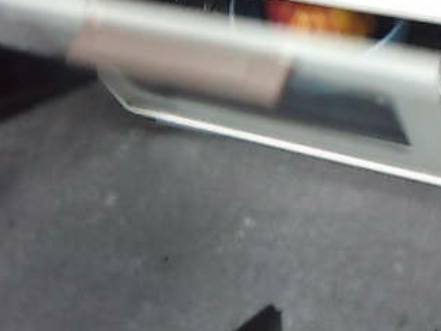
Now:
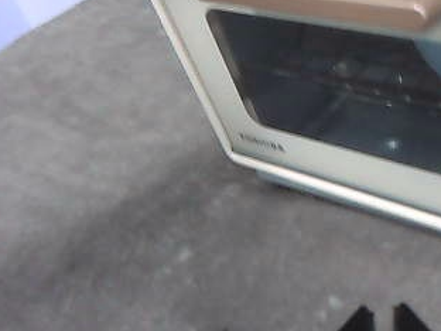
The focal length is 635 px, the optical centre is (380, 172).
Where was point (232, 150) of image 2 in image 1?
[128, 104]
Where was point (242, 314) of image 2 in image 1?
[176, 243]
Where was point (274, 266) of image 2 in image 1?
[193, 199]
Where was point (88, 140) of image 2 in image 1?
out of view
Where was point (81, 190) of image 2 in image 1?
out of view
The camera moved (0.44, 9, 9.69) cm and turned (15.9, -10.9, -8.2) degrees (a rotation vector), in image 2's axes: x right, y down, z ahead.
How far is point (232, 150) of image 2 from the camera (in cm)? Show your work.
Match in image 1: (128, 104)
Lens distortion: small
With the camera's turn undone = (128, 104) rotated by (-15.9, 10.9, 8.2) degrees = (258, 255)
Disparity in y = 255 - 150 = 105 px
Pixels from centre = 255 - 172 = 83 px
Depth = (focal length * move down - pixels from centre * move ahead) / disparity = (635 * 9 - 83 * 9.69) / 105 = (5715 - 804.27) / 105 = 4910.73 / 105 = 46.8 cm
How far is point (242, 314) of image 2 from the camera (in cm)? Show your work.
Match in image 1: (176, 243)
Lens distortion: small
With the camera's turn undone = (176, 243) rotated by (-15.9, 10.9, 8.2) degrees = (274, 402)
Disparity in y = 402 - 314 = 88 px
Pixels from centre = 402 - 172 = 230 px
Depth = (focal length * move down - pixels from centre * move ahead) / disparity = (635 * 9 - 230 * 9.69) / 88 = (5715 - 2228.7) / 88 = 3486.3 / 88 = 39.6 cm
